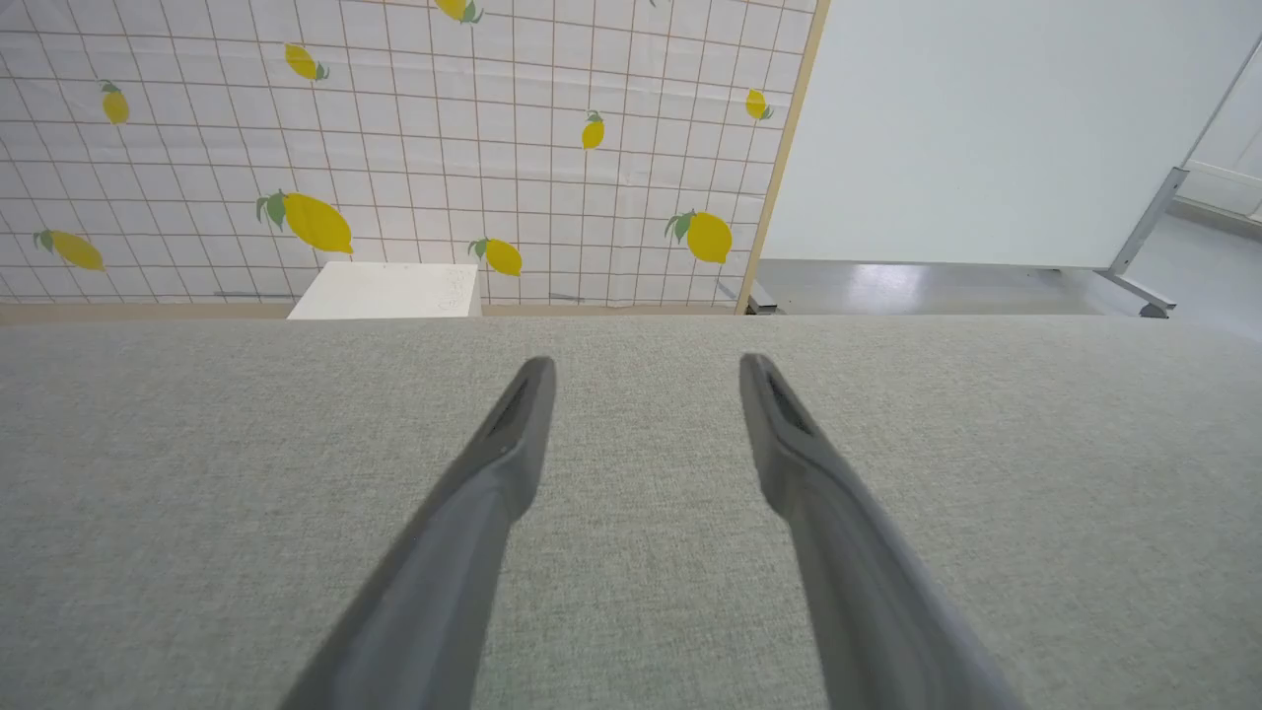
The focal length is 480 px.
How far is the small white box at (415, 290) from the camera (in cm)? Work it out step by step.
Physical span ≈ 23.3 cm
Opposite edges: (307, 290), (478, 290)
Span in the image = 478 − 307 = 171 px
Depth = focal length × physical span ÷ span in the image = 480 × 23.3 ÷ 171 = 65.4 cm
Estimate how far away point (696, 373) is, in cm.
25.3
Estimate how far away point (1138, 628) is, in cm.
15.1
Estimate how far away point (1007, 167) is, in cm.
103.8
